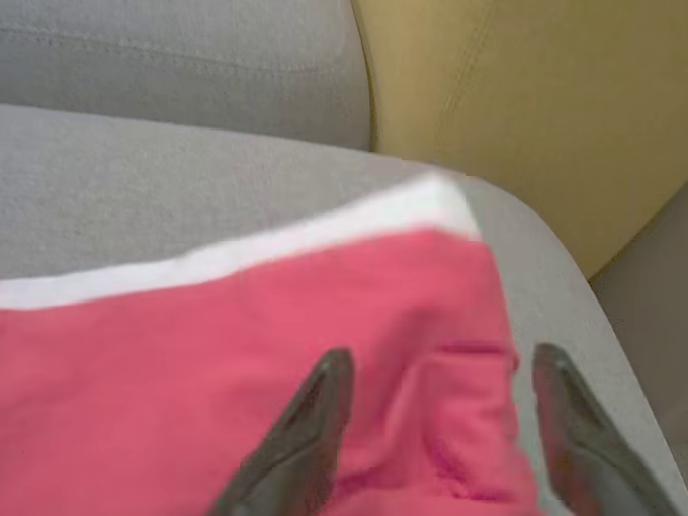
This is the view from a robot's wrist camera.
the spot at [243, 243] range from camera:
0.248 m.
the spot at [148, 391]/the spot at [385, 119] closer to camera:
The spot at [148, 391].
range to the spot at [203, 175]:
0.282 m.
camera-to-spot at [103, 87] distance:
0.383 m.
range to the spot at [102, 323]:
0.205 m.
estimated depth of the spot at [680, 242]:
0.467 m.
